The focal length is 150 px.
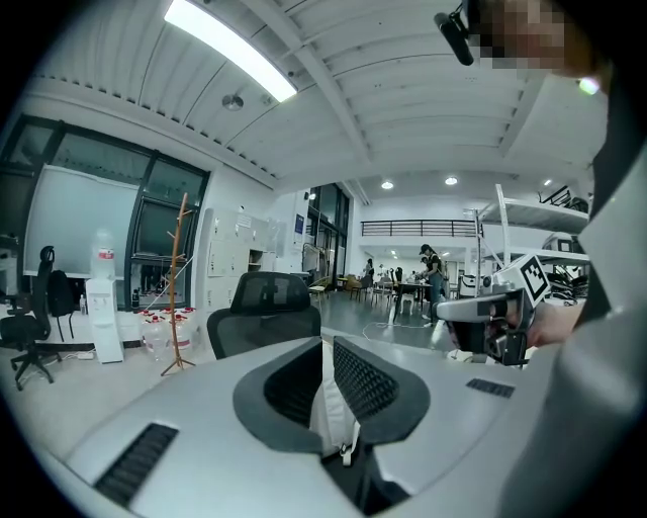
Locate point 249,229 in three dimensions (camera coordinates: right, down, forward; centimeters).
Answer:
(-99.6, -46.1, 192.1)

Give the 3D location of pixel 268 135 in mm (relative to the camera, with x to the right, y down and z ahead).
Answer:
(-692, -1616, 1543)

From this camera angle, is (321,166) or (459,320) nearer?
(459,320)

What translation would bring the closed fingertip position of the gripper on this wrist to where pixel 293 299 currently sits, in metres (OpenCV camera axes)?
(-0.142, 0.111, 0.565)

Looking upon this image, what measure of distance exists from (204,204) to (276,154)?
1251 millimetres

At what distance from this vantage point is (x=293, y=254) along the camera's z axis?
331.6 centimetres

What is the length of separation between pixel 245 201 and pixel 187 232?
3.257 ft

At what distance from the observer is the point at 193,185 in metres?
1.75

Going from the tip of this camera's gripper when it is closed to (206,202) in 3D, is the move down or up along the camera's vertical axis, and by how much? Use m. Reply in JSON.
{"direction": "up", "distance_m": 0.871}

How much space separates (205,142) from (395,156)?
2.52 m

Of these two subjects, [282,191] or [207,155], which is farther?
[282,191]

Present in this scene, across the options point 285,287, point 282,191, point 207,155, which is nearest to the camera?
point 285,287

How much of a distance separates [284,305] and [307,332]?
0.18 m

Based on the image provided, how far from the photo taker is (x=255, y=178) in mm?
2276

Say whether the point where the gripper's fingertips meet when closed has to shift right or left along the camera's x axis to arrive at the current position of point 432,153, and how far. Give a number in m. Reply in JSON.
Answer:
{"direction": "right", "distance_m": 1.319}

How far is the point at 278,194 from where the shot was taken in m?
2.76

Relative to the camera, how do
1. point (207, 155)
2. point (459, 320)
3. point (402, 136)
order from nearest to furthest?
point (459, 320), point (402, 136), point (207, 155)

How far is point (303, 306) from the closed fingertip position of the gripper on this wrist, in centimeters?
61.1

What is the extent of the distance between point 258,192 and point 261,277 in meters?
2.40

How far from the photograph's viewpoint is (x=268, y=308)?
0.62 meters

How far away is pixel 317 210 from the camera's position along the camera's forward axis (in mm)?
4146

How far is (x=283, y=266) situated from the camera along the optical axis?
2.36 metres

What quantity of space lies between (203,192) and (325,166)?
1.88m

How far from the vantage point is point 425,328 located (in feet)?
6.74

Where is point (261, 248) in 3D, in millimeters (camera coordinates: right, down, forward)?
(-896, -218, 2121)

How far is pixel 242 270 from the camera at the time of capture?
6.076 feet

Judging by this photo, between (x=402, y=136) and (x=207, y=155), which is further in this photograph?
(x=207, y=155)
